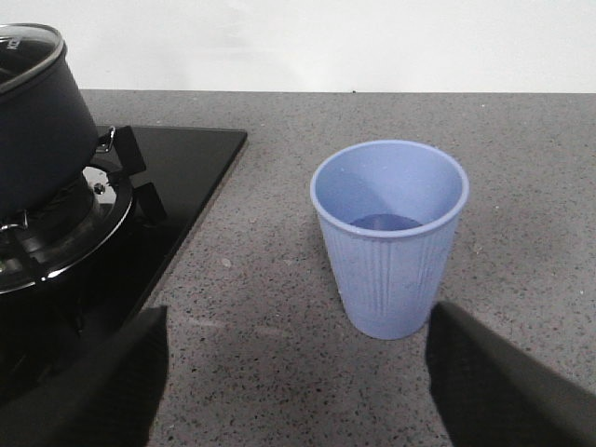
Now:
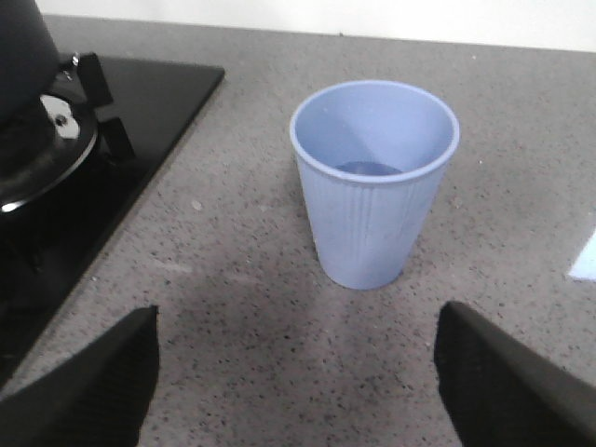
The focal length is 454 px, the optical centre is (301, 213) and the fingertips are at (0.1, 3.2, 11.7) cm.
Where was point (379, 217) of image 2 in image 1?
[399, 269]
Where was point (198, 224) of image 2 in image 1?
[229, 281]
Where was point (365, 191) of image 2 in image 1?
[383, 245]
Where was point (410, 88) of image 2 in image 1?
[419, 146]
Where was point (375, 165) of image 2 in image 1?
[393, 217]
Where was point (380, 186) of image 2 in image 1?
[396, 240]
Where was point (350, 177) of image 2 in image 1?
[368, 232]
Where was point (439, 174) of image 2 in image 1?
[452, 226]
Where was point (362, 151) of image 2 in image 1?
[380, 204]
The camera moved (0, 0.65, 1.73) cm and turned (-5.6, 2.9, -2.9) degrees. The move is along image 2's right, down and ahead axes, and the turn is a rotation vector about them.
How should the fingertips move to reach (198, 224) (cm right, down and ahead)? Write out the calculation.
Match in image 1: (229, 281)
Lens distortion: small
Without the rotation = (229, 281) rotated by (5.6, -2.9, 2.9) degrees = (204, 232)
Parallax in y = 232 - 224 = 8 px, too small to triangulate
Estimated depth ≈ 33.0 cm
Right of the camera = (x - centre x) * depth / focal length = (198 - 301) * 33.0 / 454 = -7.5 cm
Down from the camera = (y - centre y) * depth / focal length = (224 - 213) * 33.0 / 454 = 0.8 cm
Offset = (right, down, depth) - fingertips = (-7.5, 0.8, 33.0) - (0.1, 3.2, 11.7) = (-7.6, -2.4, 21.3) cm
If I closed now, would that point be between the fingertips? no
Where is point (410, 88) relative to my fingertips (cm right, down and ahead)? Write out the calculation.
Match in image 1: (419, 146)
Lens distortion: small
Without the rotation = (419, 146) rotated by (5.6, -2.9, 2.9) degrees = (401, 107)
Parallax in y = 107 - 88 = 19 px
Pixels from centre = 107 - 213 = -106 px
Depth = (focal length * move down - pixels from centre * move ahead) / parallax = (454 * 0.65 - (-106) * 1.73) / 19 = (295.1 - (-183.38)) / 19 = 478.48 / 19 = 25.2 cm
Right of the camera = (x - centre x) * depth / focal length = (410 - 301) * 25.2 / 454 = 6.1 cm
Down from the camera = (y - centre y) * depth / focal length = (88 - 213) * 25.2 / 454 = -6.9 cm
Offset = (right, down, depth) - fingertips = (6.1, -6.9, 25.2) - (0.1, 3.2, 11.7) = (6.0, -10.1, 13.5) cm
If I closed now, would that point be between the fingertips? no
